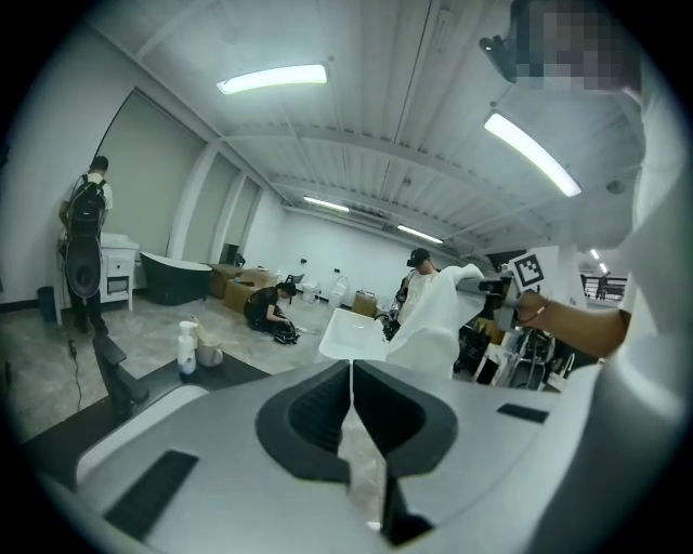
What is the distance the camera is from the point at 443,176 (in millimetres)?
1829

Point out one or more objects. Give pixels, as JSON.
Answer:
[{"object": "towel", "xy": [437, 325]}]

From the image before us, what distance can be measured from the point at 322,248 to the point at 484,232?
166.38 inches

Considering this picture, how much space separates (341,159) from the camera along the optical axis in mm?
2432

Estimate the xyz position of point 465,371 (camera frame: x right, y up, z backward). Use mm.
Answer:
(2331, -1882, -2669)

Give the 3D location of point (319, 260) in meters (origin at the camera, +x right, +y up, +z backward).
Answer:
(-0.883, 0.560, -4.665)

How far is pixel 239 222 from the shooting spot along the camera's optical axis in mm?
3558

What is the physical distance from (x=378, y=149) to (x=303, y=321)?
3.10 meters

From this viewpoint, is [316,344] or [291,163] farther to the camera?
[291,163]

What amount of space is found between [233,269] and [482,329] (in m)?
5.26

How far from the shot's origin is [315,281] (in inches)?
186.08

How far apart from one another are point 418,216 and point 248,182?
13.845 feet

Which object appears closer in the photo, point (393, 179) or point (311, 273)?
point (393, 179)

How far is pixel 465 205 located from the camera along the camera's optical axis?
2.50 m

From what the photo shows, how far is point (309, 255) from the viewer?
15.284 ft

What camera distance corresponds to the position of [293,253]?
15.277 ft

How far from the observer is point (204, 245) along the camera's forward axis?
2694 millimetres

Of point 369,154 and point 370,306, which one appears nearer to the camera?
point 369,154
